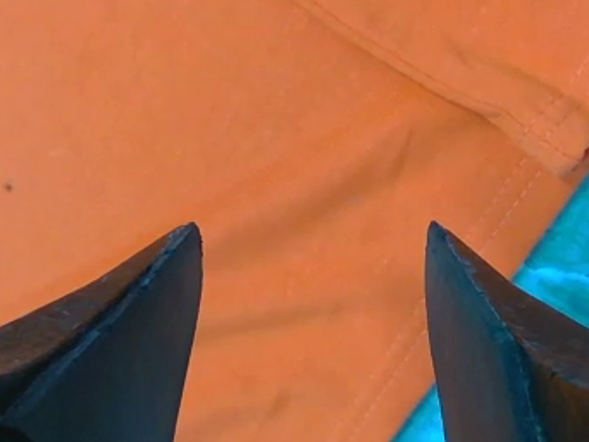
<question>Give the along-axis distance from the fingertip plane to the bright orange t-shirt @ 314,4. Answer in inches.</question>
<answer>4.2</answer>
